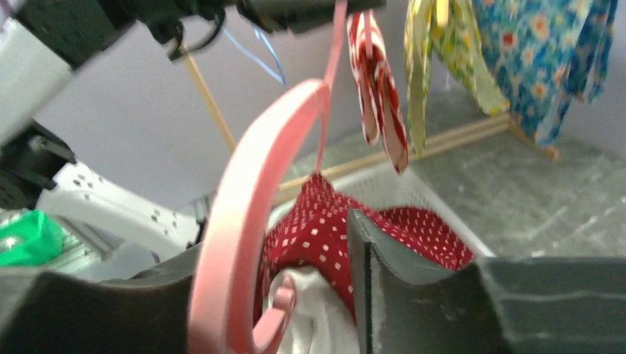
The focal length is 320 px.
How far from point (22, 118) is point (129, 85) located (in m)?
0.318

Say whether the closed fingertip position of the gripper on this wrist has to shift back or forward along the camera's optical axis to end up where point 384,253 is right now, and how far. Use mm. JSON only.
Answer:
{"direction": "back", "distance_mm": 60}

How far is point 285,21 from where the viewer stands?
237 mm

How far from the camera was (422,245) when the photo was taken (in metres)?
0.421

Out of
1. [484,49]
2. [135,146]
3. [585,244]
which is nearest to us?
[585,244]

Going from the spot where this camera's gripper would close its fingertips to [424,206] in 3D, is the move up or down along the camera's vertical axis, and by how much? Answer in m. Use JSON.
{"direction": "down", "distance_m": 0.031}

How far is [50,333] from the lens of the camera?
0.122 feet

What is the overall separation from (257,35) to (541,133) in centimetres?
56.4

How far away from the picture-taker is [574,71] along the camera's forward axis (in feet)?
1.486

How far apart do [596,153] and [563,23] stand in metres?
0.326

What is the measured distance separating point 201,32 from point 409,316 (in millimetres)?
688

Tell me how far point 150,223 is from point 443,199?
51.5 centimetres

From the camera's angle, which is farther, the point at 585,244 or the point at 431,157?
the point at 431,157

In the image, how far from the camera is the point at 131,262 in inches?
27.75

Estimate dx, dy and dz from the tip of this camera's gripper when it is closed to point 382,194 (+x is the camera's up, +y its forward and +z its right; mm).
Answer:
(-17, 451, 124)

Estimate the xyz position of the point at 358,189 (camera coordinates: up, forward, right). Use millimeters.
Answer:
(-25, 587, 72)

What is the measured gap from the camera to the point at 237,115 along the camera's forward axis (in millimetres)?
735

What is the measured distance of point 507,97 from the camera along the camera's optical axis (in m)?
0.587

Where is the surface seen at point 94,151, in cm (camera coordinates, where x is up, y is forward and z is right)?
(4.9, 65.0, -46.0)

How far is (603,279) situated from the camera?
33 mm

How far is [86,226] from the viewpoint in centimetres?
69.3

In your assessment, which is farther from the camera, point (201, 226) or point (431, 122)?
point (431, 122)

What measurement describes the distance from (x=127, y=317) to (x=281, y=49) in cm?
71.5

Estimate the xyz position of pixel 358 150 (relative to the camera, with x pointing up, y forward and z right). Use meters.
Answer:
(0.065, 0.816, 0.101)

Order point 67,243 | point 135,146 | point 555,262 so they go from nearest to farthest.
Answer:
1. point 555,262
2. point 135,146
3. point 67,243

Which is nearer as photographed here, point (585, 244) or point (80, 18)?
point (80, 18)

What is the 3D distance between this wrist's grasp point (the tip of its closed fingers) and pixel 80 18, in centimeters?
26.6
